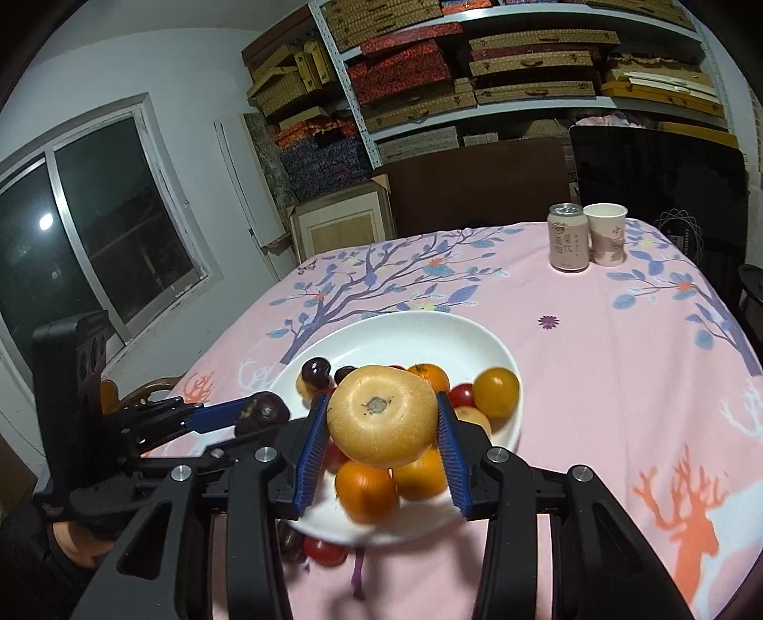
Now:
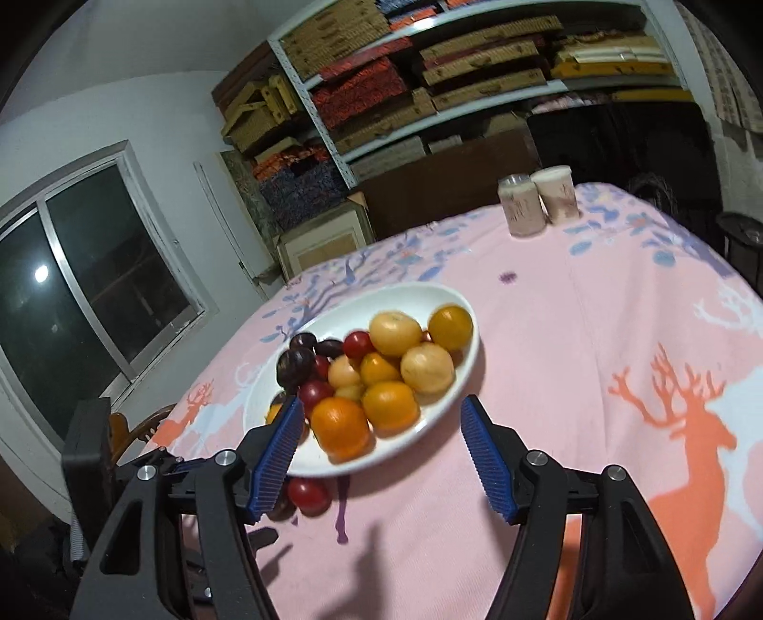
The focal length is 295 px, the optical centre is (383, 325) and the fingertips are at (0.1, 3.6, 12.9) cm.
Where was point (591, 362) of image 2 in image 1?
[621, 445]
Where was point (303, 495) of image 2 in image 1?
[317, 550]
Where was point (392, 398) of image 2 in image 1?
[424, 468]
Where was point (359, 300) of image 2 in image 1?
[384, 319]
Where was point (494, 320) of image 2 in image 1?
[531, 371]
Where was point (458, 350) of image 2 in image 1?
[500, 418]
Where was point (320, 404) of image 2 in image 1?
[346, 466]
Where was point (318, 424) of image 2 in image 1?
[341, 483]
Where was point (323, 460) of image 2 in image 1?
[341, 520]
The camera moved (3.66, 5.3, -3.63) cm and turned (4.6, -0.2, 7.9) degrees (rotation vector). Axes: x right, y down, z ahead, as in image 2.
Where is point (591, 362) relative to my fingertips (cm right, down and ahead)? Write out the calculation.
Same point in image 1: (621, 445)
Lens distortion: too large to triangulate
Estimated depth ≈ 18.2 cm
Right of the camera ≈ 15.8 cm
Down from the camera ≈ 2.9 cm
From the fingertips = (right, down, depth) − fingertips = (15.8, 2.9, 18.2) − (0.1, 3.6, 12.9) = (15.7, -0.7, 5.3) cm
Is that point where the fingertips would close? no
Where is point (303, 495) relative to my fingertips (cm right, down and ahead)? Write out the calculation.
Same point in image 1: (317, 550)
Lens distortion: too large to triangulate
Estimated depth ≈ 18.0 cm
Right of the camera ≈ -5.7 cm
Down from the camera ≈ 12.2 cm
From the fingertips = (right, down, depth) − fingertips = (-5.7, 12.2, 18.0) − (0.1, 3.6, 12.9) = (-5.8, 8.6, 5.1) cm
Is that point where the fingertips would close? no
